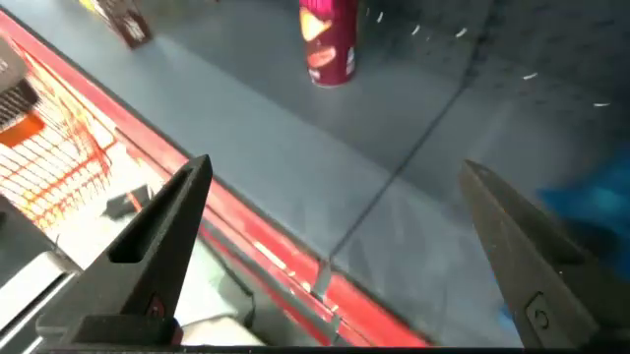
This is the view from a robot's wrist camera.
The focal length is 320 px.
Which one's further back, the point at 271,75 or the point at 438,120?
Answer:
the point at 271,75
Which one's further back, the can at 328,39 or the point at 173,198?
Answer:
the can at 328,39
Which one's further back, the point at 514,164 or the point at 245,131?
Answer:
the point at 245,131
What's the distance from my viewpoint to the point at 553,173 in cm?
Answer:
33.5 centimetres
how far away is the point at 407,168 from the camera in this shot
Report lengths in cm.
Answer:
35.3 centimetres
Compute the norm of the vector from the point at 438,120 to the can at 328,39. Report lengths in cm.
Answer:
15.8 centimetres
